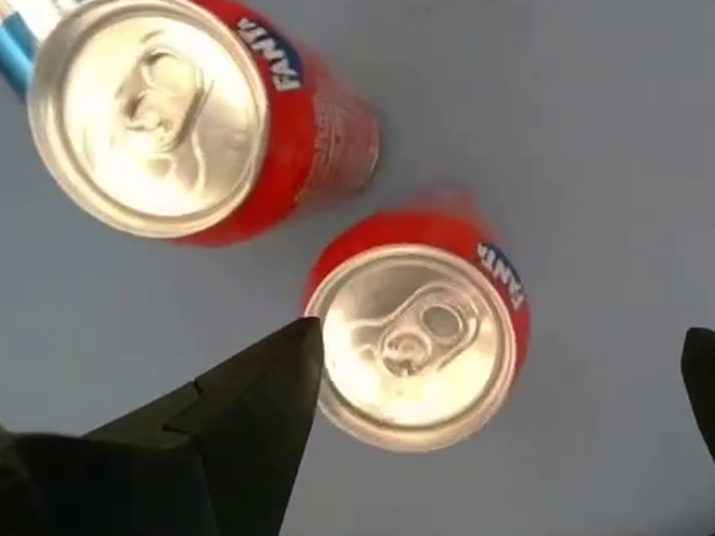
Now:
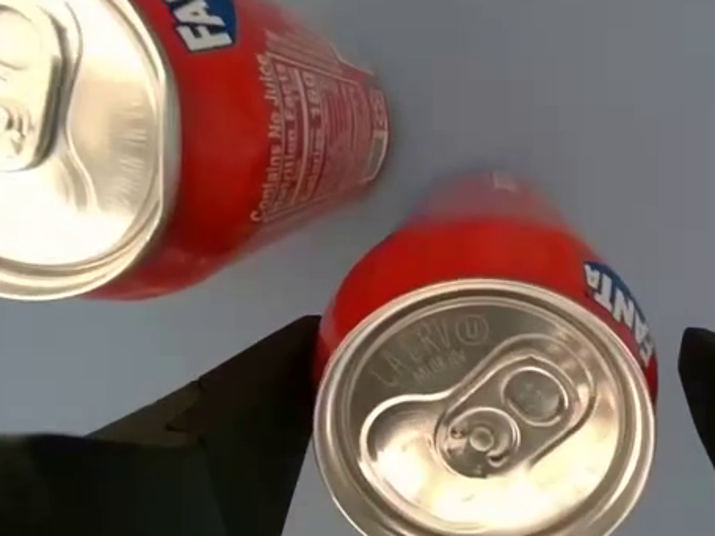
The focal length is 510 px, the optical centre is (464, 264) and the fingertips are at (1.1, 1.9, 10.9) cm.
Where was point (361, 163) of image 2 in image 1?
[359, 170]
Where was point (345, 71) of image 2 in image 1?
[356, 105]
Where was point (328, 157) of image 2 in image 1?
[340, 163]
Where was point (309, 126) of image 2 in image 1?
[334, 141]
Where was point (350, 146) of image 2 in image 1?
[354, 157]
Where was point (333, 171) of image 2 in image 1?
[342, 174]
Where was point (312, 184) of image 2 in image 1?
[330, 181]
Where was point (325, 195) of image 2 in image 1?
[338, 189]
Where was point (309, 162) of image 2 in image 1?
[331, 165]
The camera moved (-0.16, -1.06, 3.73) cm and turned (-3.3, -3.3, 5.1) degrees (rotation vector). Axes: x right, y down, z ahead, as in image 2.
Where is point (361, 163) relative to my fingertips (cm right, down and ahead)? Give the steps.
Same point in image 1: (359, 170)
Lens distortion: small
Without the rotation = (359, 170) rotated by (3.3, 3.3, -5.1) degrees = (379, 149)
Disparity in x = 379 − 361 = 18 px
Pixels from centre = 379 − 464 = -85 px
Depth = (focal length × move right − pixels from centre × move ahead) / disparity = (510 × (-0.16) − (-85) × 3.73) / 18 = (-81.6 − (-317.05)) / 18 = 235.45 / 18 = 13.1 cm
Right of the camera = (x − centre x) × depth / focal length = (361 − 464) × 13.1 / 510 = -2.6 cm
Down from the camera = (y − centre y) × depth / focal length = (163 − 264) × 13.1 / 510 = -2.6 cm
Offset = (right, down, depth) − fingertips = (-2.6, -2.6, 13.1) − (1.1, 1.9, 10.9) = (-3.7, -4.5, 2.2) cm
Between the fingers? no
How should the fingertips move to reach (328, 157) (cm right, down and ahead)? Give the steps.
Same point in image 1: (340, 163)
Lens distortion: small
Without the rotation = (340, 163) rotated by (3.3, 3.3, -5.1) degrees = (360, 144)
Disparity in x = 360 − 328 = 32 px
Pixels from centre = 360 − 464 = -104 px
Depth = (focal length × move right − pixels from centre × move ahead) / disparity = (510 × (-0.16) − (-104) × 3.73) / 32 = (-81.6 − (-387.92)) / 32 = 306.32 / 32 = 9.6 cm
Right of the camera = (x − centre x) × depth / focal length = (328 − 464) × 9.6 / 510 = -2.6 cm
Down from the camera = (y − centre y) × depth / focal length = (157 − 264) × 9.6 / 510 = -2.0 cm
Offset = (right, down, depth) − fingertips = (-2.6, -2.0, 9.6) − (1.1, 1.9, 10.9) = (-3.7, -3.9, -1.3) cm
Between the fingers? no
